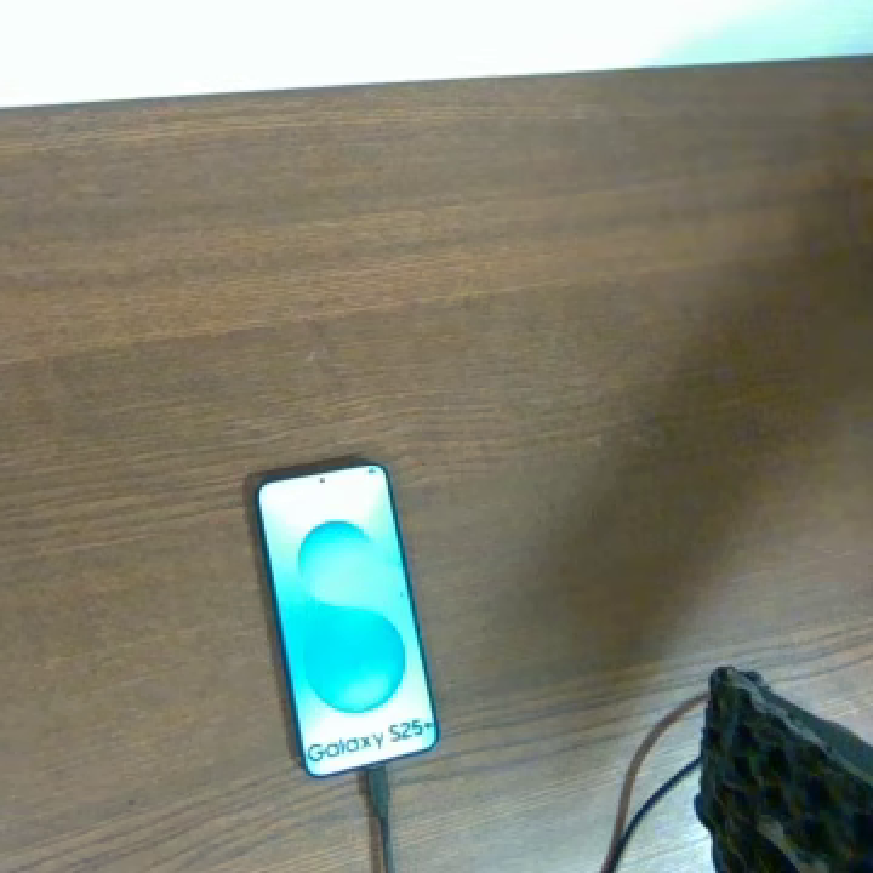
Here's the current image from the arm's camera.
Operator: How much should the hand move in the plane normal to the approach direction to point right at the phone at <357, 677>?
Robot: right: 0.6 cm, then down: 22.7 cm
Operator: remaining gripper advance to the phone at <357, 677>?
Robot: 25.0 cm
